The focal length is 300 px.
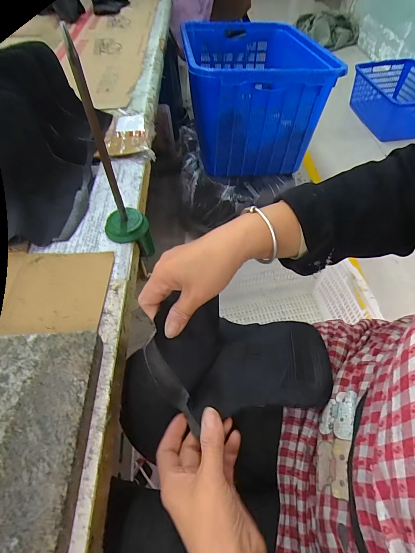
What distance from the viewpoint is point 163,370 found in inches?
12.40

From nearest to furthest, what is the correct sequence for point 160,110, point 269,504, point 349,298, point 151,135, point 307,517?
point 307,517
point 269,504
point 151,135
point 349,298
point 160,110

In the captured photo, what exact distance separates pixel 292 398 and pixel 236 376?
0.210ft

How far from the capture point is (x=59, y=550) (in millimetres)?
221

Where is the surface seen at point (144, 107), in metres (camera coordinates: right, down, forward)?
(-0.143, -0.385, 0.679)

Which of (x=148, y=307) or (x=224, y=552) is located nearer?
(x=224, y=552)

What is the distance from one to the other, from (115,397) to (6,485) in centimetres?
10.7

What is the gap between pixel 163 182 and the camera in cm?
165.6

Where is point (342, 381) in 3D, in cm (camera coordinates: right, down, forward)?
(15.0, 11.7, 33.2)

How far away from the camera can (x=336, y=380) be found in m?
0.339

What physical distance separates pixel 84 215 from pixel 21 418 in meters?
0.298

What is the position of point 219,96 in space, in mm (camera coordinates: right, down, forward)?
(38, -588, 971)

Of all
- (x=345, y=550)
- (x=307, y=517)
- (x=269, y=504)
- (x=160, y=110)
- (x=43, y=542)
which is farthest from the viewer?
(x=160, y=110)

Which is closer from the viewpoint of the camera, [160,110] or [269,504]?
[269,504]

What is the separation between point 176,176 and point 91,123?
1431mm

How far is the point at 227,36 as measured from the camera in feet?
4.550

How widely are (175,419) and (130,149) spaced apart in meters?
0.464

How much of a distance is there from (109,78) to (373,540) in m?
0.959

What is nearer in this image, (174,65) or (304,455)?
(304,455)

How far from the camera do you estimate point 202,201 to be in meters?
1.219

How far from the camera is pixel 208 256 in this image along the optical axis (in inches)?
11.18

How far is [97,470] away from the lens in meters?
0.269

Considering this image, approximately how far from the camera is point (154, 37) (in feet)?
3.196
